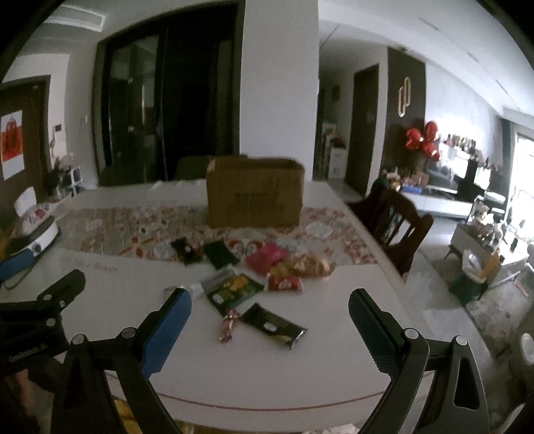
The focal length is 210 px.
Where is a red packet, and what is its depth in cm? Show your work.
Position in the image: (269, 255)
Endpoints: (252, 269), (278, 246)
Apparent size = sqrt((278 - 252)**2 + (269 - 246)**2) = 35 px
True size ~ 6.9 cm
Distance from the camera = focal length * true size / apparent size = 210 * 6.9 / 35 = 41.4 cm
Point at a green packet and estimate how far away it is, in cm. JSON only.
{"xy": [240, 286], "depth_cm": 32.4}
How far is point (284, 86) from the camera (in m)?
1.28
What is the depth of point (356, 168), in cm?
308.4
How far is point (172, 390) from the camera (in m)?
0.17
